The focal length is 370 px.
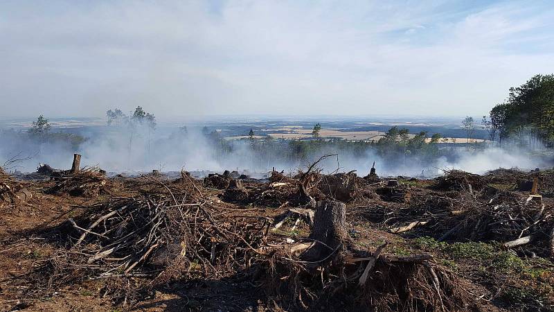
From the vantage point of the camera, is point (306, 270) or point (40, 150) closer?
point (306, 270)

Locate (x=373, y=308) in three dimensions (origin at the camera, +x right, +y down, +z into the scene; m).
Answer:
(1.09, 1.72, 4.23)

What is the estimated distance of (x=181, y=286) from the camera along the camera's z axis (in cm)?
529

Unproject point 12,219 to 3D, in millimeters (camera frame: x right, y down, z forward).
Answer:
(-5757, 1381, 8164)

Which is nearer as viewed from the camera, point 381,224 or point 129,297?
point 129,297

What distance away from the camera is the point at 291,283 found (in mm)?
4676

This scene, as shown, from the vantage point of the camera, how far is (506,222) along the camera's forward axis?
26.3ft

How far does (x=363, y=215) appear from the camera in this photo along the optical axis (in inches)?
424

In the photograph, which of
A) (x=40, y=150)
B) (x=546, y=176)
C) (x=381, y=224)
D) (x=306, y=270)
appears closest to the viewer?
(x=306, y=270)

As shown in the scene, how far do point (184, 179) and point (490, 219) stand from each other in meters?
6.77

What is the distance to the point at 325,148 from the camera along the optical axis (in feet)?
169

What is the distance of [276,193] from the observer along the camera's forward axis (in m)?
12.0

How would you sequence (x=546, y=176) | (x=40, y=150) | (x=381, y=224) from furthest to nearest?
(x=40, y=150) → (x=546, y=176) → (x=381, y=224)

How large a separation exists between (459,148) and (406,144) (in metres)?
9.24

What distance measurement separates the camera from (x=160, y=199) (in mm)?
6930

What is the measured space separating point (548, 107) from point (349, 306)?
36.3 meters

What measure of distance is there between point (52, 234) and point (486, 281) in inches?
291

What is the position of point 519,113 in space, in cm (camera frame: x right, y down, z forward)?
(2357, -414, 3638)

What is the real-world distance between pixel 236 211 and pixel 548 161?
34.8 m

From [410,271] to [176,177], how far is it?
72.1ft

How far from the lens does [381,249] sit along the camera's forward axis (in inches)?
164

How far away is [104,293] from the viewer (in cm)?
496

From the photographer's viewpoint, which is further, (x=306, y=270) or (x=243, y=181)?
(x=243, y=181)
